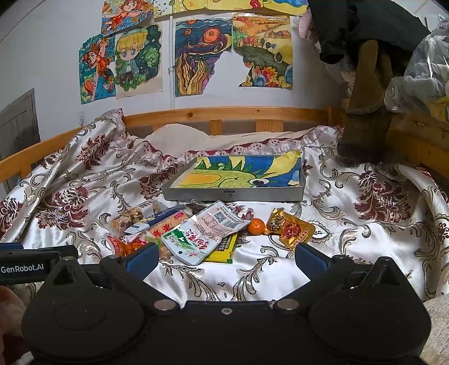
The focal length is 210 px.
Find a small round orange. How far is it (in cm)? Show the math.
Position in the image: (256, 226)
Edges: (252, 235), (261, 219)
Span in pixels = sqrt((261 - 252)^2 + (235 - 219)^2) = 18 px
Physical span ≈ 3.3 cm
Distance from the camera = focal length * physical span / span in pixels = 210 * 3.3 / 18 = 38.5 cm
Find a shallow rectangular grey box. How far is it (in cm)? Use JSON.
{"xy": [233, 194], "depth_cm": 45.9}
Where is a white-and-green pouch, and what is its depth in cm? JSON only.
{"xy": [202, 233], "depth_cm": 37.3}
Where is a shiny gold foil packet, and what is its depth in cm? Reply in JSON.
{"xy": [290, 229], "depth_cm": 36.3}
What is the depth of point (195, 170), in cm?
67.0
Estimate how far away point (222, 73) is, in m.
0.772
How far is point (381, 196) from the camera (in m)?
0.361
